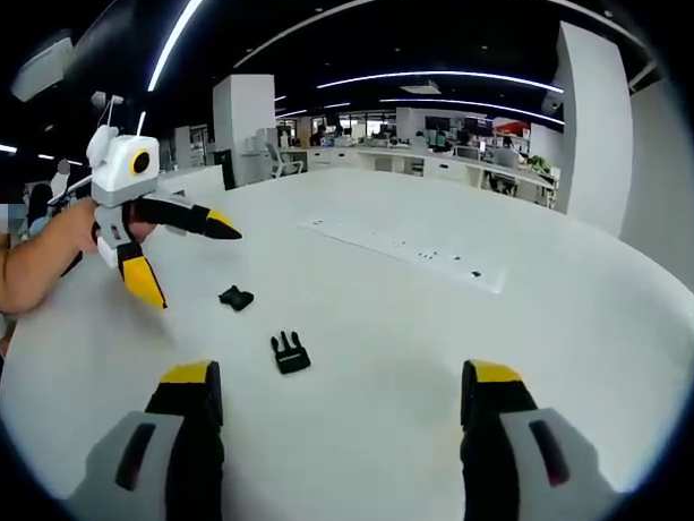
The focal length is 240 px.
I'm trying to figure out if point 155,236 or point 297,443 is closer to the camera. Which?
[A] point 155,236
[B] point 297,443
[B]
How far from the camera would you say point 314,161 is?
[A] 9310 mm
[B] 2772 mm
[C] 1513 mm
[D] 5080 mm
[B]
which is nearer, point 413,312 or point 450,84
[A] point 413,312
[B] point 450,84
[A]
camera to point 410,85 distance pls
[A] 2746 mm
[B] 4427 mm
[B]
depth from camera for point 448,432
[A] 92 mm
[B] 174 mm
[A]
